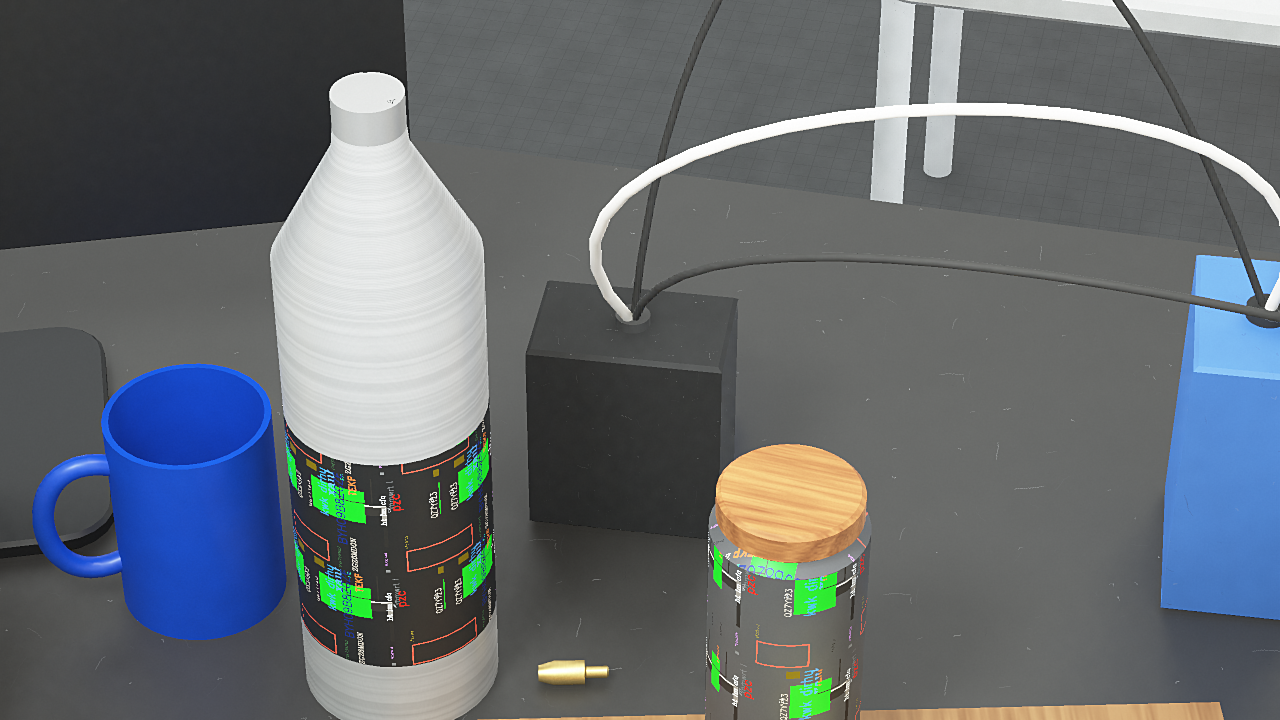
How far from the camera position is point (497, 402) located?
159.1 cm

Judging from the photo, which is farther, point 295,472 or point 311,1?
point 311,1

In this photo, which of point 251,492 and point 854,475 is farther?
point 251,492

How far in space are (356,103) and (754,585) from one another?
25.8 centimetres

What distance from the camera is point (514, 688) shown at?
142.7cm

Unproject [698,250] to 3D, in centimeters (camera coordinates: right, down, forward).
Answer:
(3.2, -5.9, 169.5)

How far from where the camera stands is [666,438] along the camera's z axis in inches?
57.92

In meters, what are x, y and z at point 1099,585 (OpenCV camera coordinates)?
(0.217, 0.106, 1.482)

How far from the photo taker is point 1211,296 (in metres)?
1.42

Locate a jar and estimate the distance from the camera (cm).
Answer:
(787, 587), 129.6 cm

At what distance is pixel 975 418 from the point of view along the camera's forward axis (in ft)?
5.19

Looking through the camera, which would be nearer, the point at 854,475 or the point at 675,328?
the point at 854,475

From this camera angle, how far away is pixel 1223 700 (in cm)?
142.1

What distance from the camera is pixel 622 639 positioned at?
4.765ft

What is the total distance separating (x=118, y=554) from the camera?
4.769 feet

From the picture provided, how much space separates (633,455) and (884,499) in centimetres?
13.4

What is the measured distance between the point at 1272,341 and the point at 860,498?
0.22 meters

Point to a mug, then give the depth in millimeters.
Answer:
(183,516), 1406 millimeters

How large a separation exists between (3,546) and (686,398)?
0.33 m
